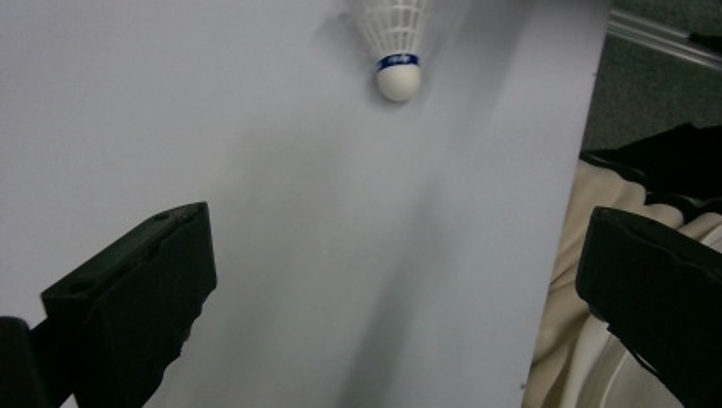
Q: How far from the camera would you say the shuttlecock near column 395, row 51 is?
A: That's 21.3 centimeters.
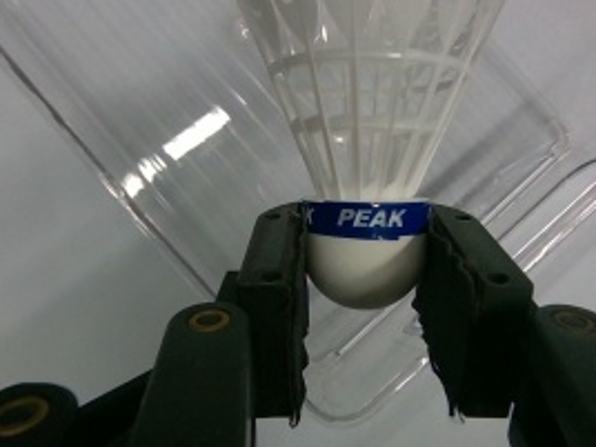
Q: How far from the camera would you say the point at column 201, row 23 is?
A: That's 20.5 centimeters.
